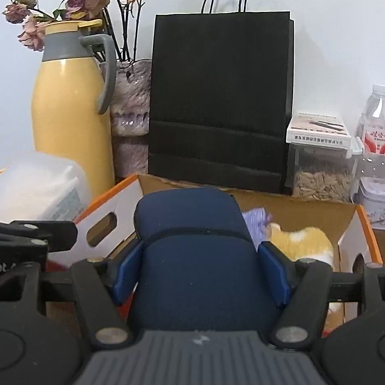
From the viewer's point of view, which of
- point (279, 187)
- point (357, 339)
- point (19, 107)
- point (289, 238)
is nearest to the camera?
point (357, 339)

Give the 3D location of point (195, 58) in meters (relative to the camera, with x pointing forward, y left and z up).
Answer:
(0.488, -0.004, 0.227)

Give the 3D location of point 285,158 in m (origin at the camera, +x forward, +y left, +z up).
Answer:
(0.497, -0.156, 0.056)

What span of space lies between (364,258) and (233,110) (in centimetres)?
31.2

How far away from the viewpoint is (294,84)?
0.531 m

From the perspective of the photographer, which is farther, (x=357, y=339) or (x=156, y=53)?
(x=156, y=53)

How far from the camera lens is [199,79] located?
49.9cm

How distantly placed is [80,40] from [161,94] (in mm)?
180

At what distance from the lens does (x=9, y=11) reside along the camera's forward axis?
0.497 m

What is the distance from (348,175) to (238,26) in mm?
301

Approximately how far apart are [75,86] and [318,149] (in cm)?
38.8

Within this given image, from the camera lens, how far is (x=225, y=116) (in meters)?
0.501

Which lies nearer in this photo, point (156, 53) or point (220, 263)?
point (220, 263)

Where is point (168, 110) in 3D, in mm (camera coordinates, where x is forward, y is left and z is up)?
(543, 44, 148)

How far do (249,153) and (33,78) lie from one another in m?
0.688

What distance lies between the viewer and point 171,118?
54.6cm

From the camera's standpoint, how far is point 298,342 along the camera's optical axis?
0.055 meters

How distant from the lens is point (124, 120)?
0.569 m

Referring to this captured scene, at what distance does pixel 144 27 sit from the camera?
1.925ft

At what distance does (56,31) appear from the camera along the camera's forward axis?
0.404 m

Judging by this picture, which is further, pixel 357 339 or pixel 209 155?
pixel 209 155

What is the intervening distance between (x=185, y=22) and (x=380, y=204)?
0.446 metres

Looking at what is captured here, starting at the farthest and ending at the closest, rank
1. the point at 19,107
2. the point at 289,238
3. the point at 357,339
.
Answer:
the point at 19,107 > the point at 289,238 > the point at 357,339
